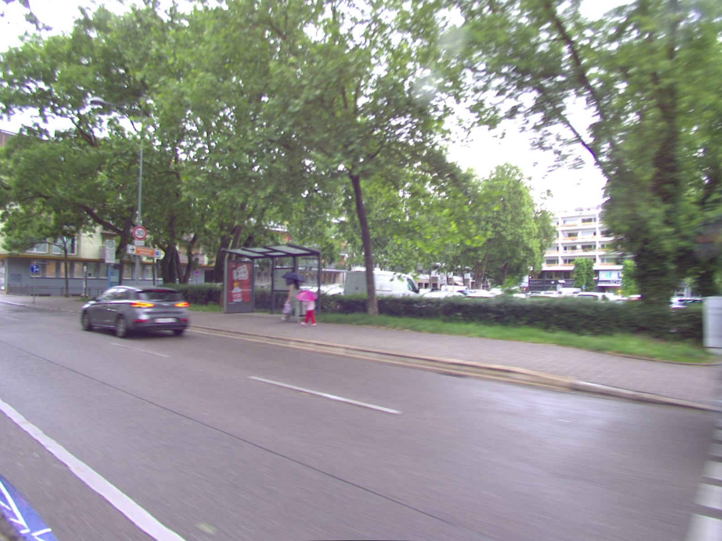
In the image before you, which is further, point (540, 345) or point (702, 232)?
point (702, 232)

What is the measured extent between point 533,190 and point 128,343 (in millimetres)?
64447

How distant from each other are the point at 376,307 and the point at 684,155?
10.3 m

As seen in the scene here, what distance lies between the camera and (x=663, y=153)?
1177 cm

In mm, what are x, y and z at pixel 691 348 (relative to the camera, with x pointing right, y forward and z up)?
(7370, 10050, -1693)

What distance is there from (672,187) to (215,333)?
44.3 ft

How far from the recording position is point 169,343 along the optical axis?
11742 mm

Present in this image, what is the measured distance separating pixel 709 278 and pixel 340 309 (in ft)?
44.8

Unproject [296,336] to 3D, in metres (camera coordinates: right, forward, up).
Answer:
(-1.76, 12.25, -1.76)

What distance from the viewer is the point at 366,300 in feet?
61.9

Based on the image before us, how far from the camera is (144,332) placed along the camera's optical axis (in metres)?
11.6

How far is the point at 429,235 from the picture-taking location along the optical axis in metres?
19.0

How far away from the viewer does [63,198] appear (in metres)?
30.6

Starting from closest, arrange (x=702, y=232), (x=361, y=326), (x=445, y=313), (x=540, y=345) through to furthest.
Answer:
(x=540, y=345), (x=702, y=232), (x=361, y=326), (x=445, y=313)

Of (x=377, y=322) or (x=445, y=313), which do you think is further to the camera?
(x=445, y=313)

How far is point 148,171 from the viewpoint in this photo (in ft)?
68.2

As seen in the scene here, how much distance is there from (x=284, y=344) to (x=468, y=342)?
4708 millimetres

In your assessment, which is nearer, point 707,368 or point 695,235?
point 707,368

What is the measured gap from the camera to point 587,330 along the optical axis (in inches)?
523

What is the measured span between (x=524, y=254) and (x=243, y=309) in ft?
168

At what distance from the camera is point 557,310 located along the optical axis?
44.8ft

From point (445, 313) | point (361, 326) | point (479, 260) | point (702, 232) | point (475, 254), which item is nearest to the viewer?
point (702, 232)

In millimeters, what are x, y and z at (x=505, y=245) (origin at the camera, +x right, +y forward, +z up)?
(20544, 64133, 3464)
